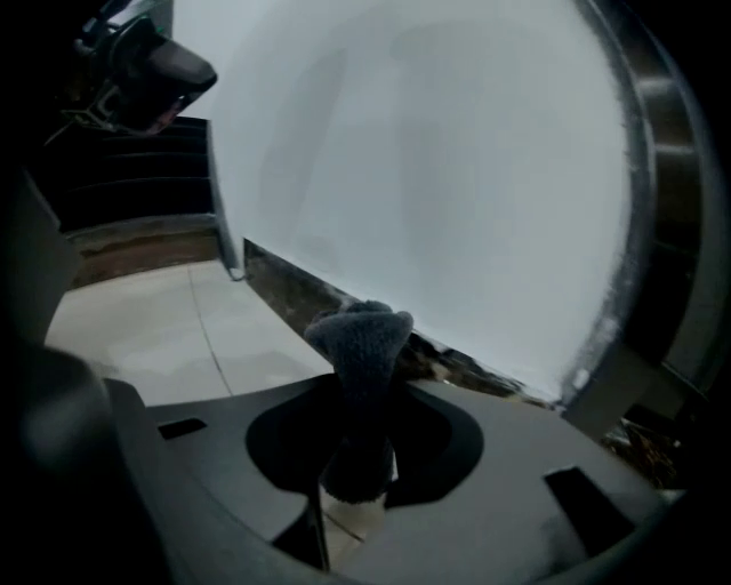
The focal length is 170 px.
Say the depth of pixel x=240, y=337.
24.9 centimeters
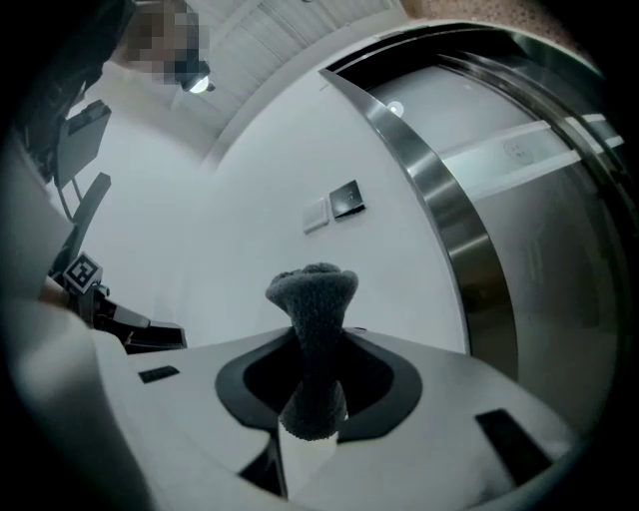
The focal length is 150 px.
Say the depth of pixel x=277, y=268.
45.1 centimeters
